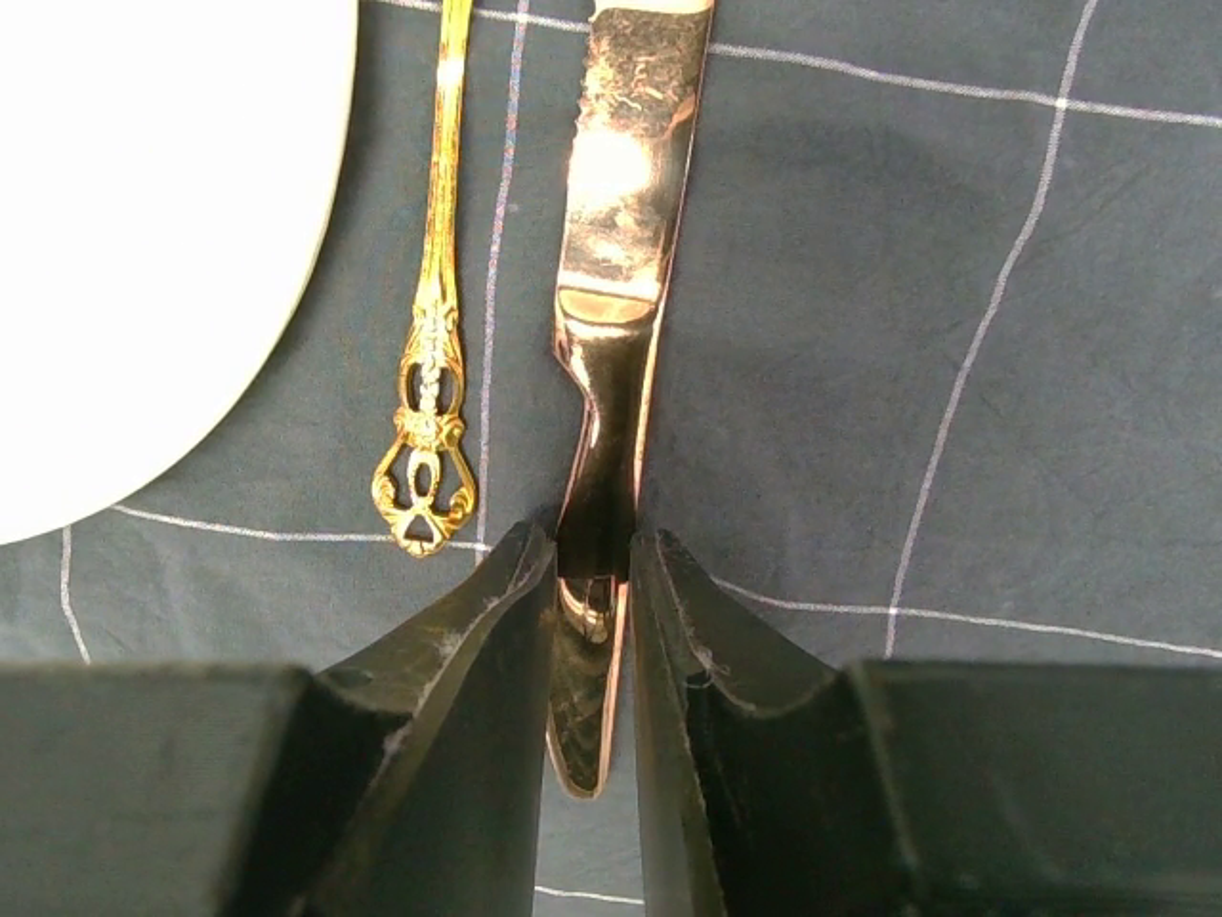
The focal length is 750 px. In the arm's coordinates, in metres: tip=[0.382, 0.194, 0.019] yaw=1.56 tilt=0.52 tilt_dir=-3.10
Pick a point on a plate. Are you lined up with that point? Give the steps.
Plate: at (172, 148)
Where the gripper would land: (593, 547)
Offset right in the image ≈ -0.069 m
Offset up in the image ≈ 0.073 m
Image right, in the arm's axes = (cos(yaw), sin(yaw)) = (cos(1.56), sin(1.56)) = (0.011, 1.000)
Image up, in the arm's axes = (-sin(yaw), cos(yaw)) = (-1.000, 0.011)
Move = offset right · image right + offset up · image up = -0.069 · (0.011, 1.000) + 0.073 · (-1.000, 0.011) = (-0.074, -0.068) m
Target = tip + move = (0.382, 0.194) + (-0.074, -0.068) = (0.308, 0.126) m
Distance to move = √((-0.074)² + (-0.068)²) = 0.100 m
Lined up (within 0.02 m)? 0.100 ≥ 0.02, so no
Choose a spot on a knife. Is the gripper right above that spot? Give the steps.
Knife: at (646, 42)
Where the gripper would land: (593, 547)
Offset right in the image ≈ 0.008 m
Offset up in the image ≈ 0.089 m
Image right, in the arm's axes = (cos(yaw), sin(yaw)) = (cos(1.56), sin(1.56)) = (0.011, 1.000)
Image up, in the arm's axes = (-sin(yaw), cos(yaw)) = (-1.000, 0.011)
Move = offset right · image right + offset up · image up = 0.008 · (0.011, 1.000) + 0.089 · (-1.000, 0.011) = (-0.089, 0.009) m
Target = tip + move = (0.382, 0.194) + (-0.089, 0.009) = (0.293, 0.203) m
Distance to move = √((-0.089)² + 0.009²) = 0.089 m
Lined up (within 0.02 m)? 0.089 ≥ 0.02, so no
